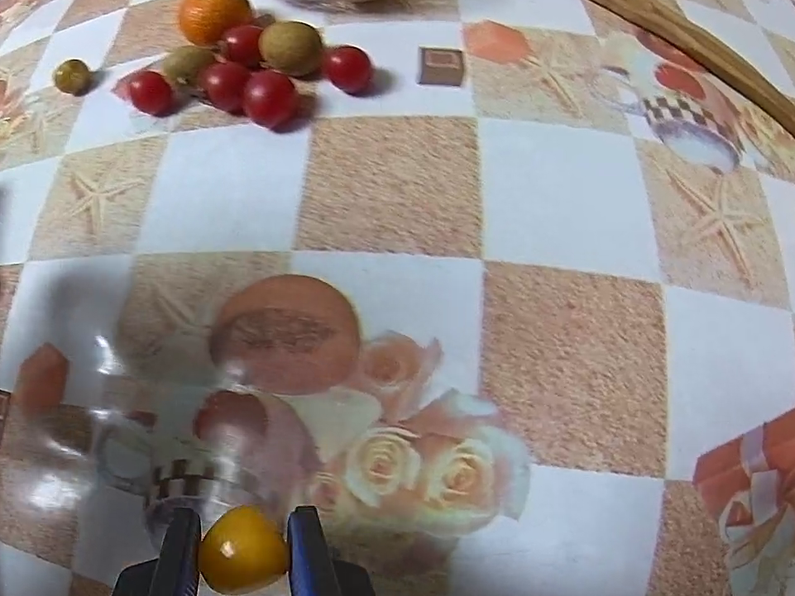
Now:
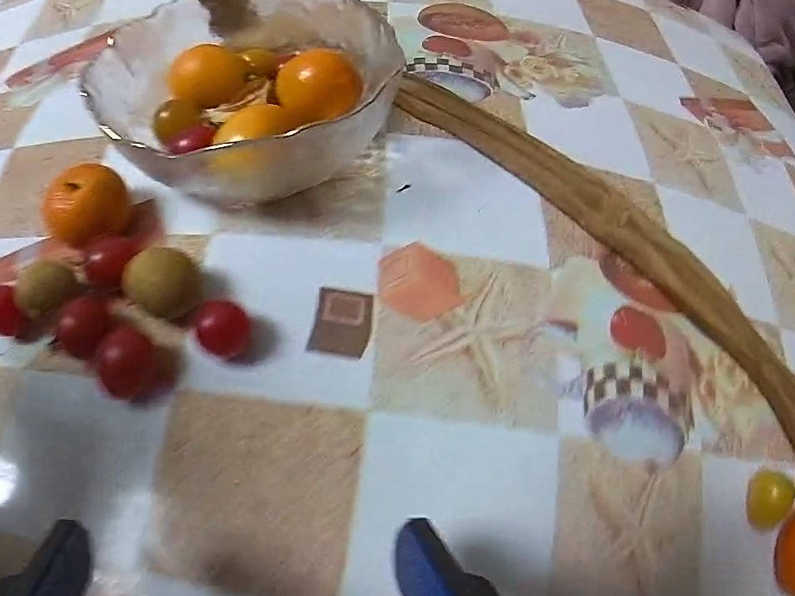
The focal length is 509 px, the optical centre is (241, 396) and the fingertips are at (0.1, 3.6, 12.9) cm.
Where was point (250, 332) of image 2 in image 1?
[371, 73]
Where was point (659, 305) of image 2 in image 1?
[693, 67]
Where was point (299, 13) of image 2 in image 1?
out of view
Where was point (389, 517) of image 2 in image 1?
[510, 187]
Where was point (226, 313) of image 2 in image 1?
[351, 54]
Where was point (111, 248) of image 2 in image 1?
[243, 32]
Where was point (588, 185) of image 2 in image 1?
out of view
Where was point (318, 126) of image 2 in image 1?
out of view
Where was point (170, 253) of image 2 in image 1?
[297, 24]
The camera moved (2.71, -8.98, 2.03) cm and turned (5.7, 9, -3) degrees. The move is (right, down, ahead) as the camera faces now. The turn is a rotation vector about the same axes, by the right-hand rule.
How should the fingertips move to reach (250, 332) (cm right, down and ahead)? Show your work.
In image 1: (371, 73)
Lens distortion: too large to triangulate
Estimated depth ≈ 16.6 cm
Right of the camera = (x - centre x) × depth / focal length = (250 - 241) × 16.6 / 509 = 0.3 cm
Down from the camera = (y - centre y) × depth / focal length = (332 - 396) × 16.6 / 509 = -2.1 cm
Offset = (right, down, depth) - fingertips = (0.3, -2.1, 16.6) - (0.1, 3.6, 12.9) = (0.2, -5.7, 3.7) cm
Between the fingers? no
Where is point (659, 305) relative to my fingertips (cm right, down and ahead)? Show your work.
In image 1: (693, 67)
Lens distortion: too large to triangulate
Estimated depth ≈ 14.6 cm
Right of the camera ≈ 16.3 cm
Down from the camera ≈ -3.5 cm
Offset = (right, down, depth) - fingertips = (16.3, -3.5, 14.6) - (0.1, 3.6, 12.9) = (16.2, -7.1, 1.7) cm
Between the fingers? no
